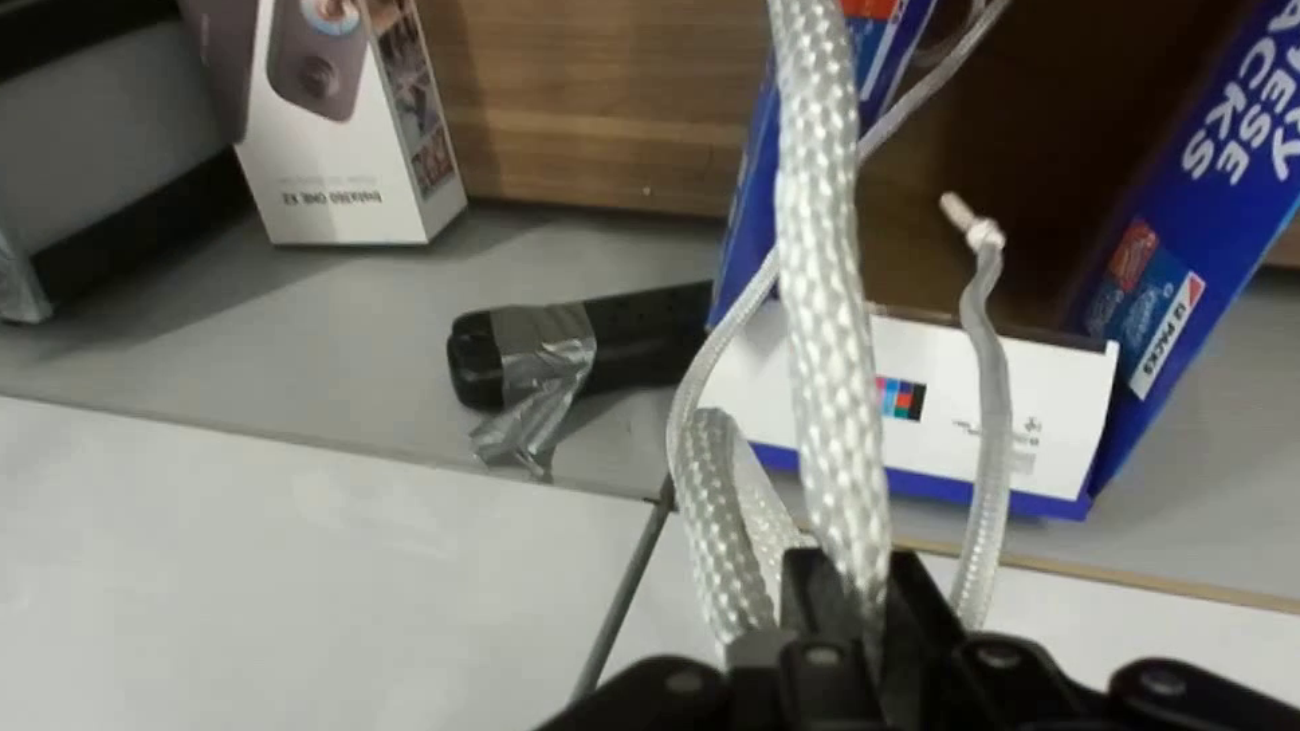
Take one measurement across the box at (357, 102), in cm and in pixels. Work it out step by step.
Real size ~ 12.6 cm
Endpoints: (230, 136), (435, 82)
Size in pixels = sqrt((435 - 230)**2 + (136 - 82)**2) = 212 px
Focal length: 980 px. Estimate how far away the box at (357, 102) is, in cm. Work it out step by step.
Depth = focal length * real size / size in pixels = 980 * 12.6 / 212 = 58.2 cm
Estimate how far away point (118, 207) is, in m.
0.55
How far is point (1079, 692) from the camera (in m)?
0.12
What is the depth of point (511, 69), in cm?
57.5
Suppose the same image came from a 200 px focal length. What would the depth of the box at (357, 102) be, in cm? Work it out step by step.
Depth = focal length * real size / size in pixels = 200 * 12.6 / 212 = 11.9 cm
